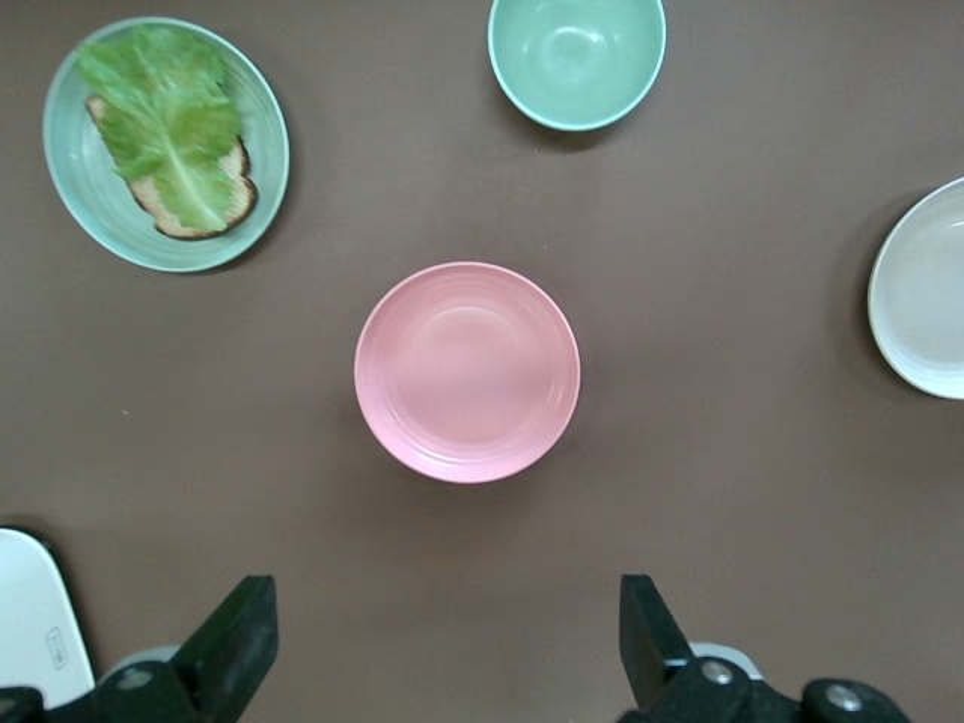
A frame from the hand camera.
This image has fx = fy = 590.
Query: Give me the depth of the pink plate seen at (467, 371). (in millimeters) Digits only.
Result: 534
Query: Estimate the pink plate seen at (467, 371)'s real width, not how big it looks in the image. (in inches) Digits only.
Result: 7.8
